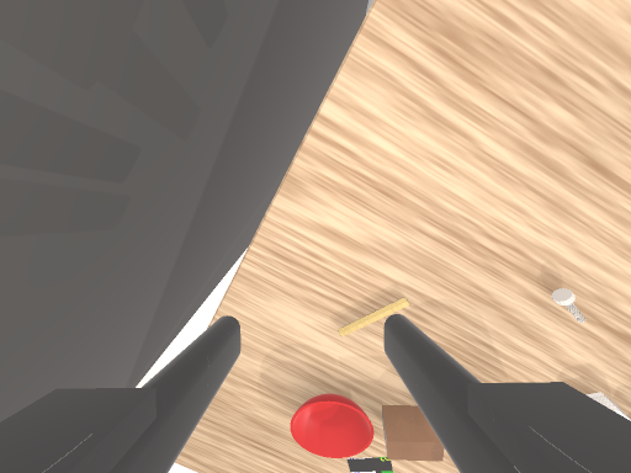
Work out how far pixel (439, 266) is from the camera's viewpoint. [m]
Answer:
0.239
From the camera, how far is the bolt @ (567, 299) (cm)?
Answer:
22.4
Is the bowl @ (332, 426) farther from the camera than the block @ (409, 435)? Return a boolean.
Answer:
True
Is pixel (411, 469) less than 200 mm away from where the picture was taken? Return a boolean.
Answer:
False
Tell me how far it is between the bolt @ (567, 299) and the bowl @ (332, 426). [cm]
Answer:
27.0
